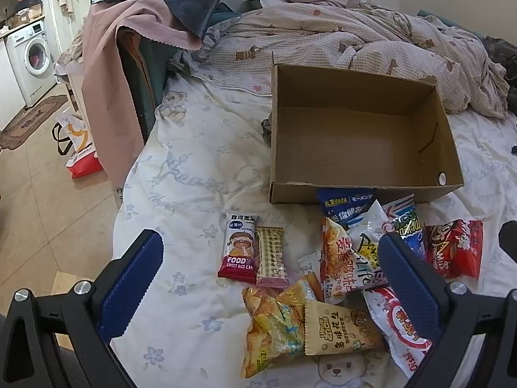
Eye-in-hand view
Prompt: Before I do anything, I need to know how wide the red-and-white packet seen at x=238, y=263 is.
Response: 3.7 cm

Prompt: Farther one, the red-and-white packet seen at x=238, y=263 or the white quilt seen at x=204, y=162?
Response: the white quilt

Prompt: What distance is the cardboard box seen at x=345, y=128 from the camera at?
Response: 43.2 cm

